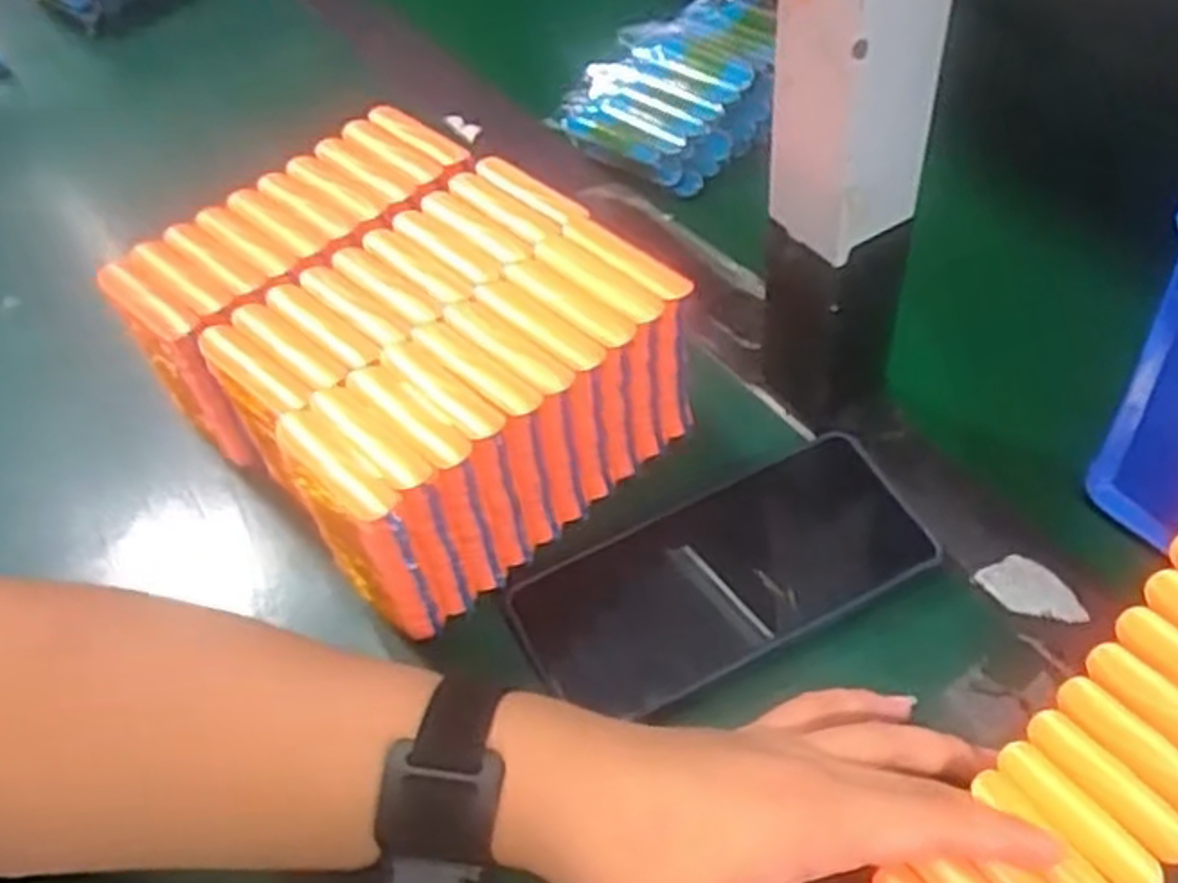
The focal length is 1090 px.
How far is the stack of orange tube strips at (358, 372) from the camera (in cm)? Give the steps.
Edges: (254, 178), (551, 543)
Real size ≈ 20.2 cm
Apparent size = √((551 - 254)² + (543 - 178)²) = 471 px
Distance from the camera = focal length · real size / apparent size = 1090 · 20.2 / 471 = 46.7 cm
